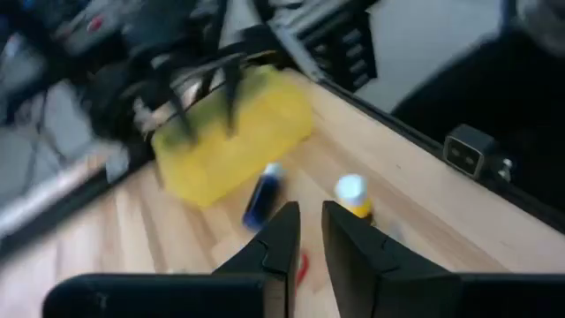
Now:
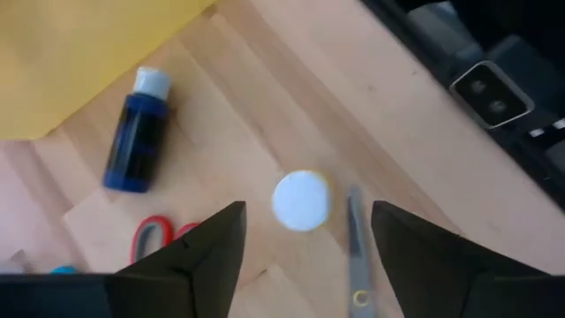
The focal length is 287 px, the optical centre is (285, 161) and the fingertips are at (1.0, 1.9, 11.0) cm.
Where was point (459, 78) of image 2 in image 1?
[445, 150]
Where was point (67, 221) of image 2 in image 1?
[213, 251]
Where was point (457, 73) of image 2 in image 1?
[444, 148]
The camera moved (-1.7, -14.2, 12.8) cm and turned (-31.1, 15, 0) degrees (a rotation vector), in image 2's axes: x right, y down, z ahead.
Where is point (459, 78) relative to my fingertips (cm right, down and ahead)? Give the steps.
Match in image 1: (445, 150)
Lens distortion: small
Corrected for the turn = (445, 150) rotated by (31.1, -15, 0) degrees = (375, -16)
Parallax in y = -16 - 78 = -94 px
Pixels from centre = -16 - 161 = -177 px
Depth = (focal length * move down - pixels from centre * move ahead) / parallax = (287 * (-14.2) - (-177) * 12.8) / (-94) = (-4075.4 - (-2265.6)) / (-94) = -1809.8 / (-94) = 19.3 cm
Right of the camera ≈ 11.9 cm
Down from the camera ≈ -5.7 cm
From the fingertips = (right, down, depth) - fingertips = (11.9, -5.7, 19.3) - (1.0, 1.9, 11.0) = (10.9, -7.6, 8.3) cm
Would the fingertips close on that exact spot? no
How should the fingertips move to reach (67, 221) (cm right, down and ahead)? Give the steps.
Match in image 1: (213, 251)
Lens distortion: small
Corrected for the turn = (213, 251) rotated by (31.1, -15, 0) degrees = (126, 91)
Parallax in y = 91 - 221 = -130 px
Pixels from centre = 91 - 161 = -70 px
Depth = (focal length * move down - pixels from centre * move ahead) / parallax = (287 * (-14.2) - (-70) * 12.8) / (-130) = (-4075.4 - (-896)) / (-130) = -3179.4 / (-130) = 24.5 cm
Right of the camera ≈ -18.8 cm
Down from the camera ≈ 5.2 cm
From the fingertips = (right, down, depth) - fingertips = (-18.8, 5.2, 24.5) - (1.0, 1.9, 11.0) = (-19.8, 3.3, 13.5) cm
Would the fingertips close on that exact spot? no
